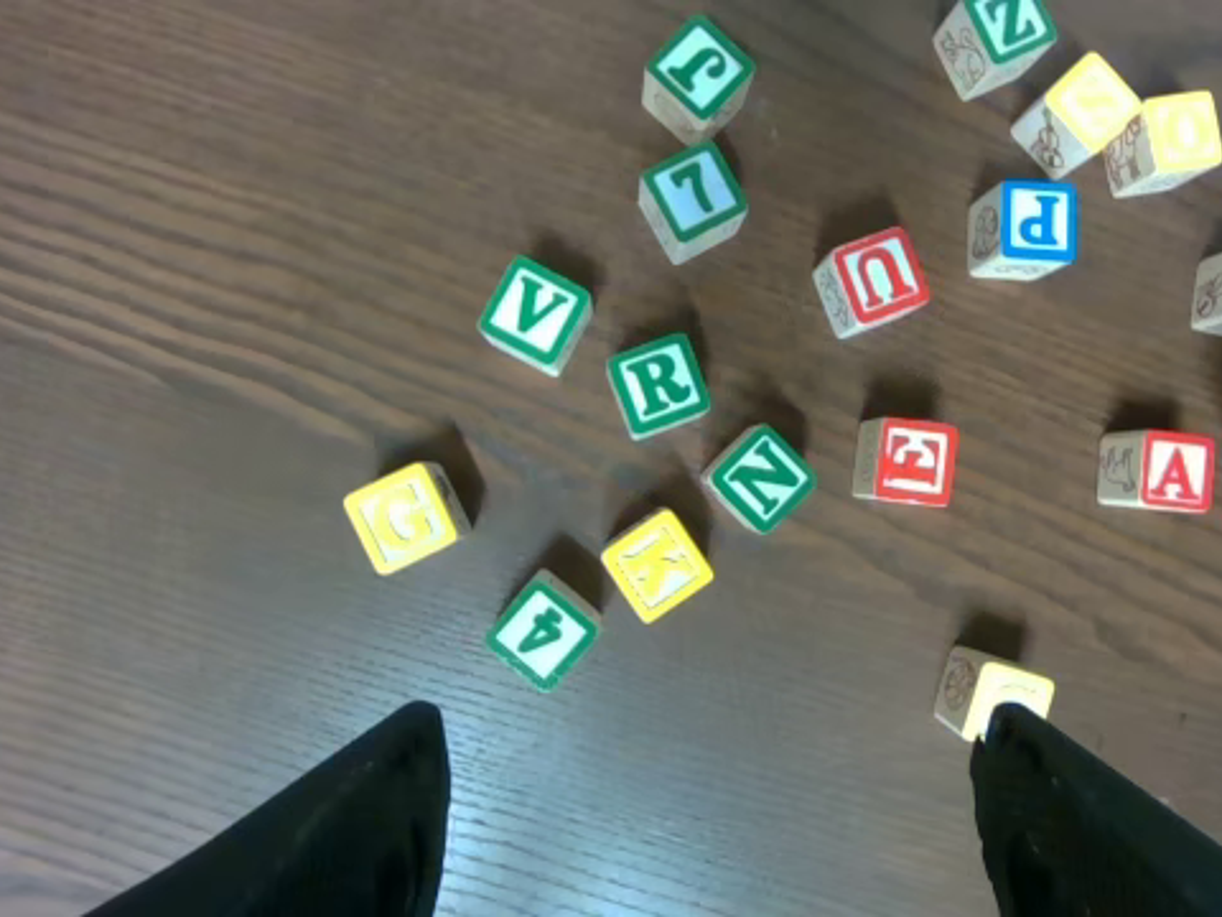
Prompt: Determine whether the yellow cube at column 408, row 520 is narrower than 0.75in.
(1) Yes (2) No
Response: 2

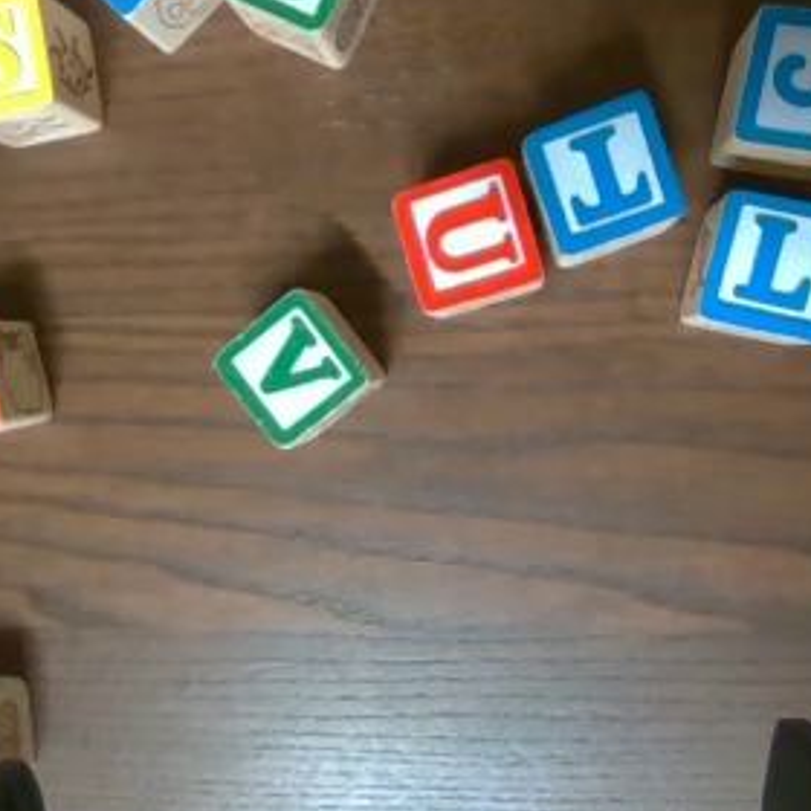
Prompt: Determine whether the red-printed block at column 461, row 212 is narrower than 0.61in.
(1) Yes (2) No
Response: 2

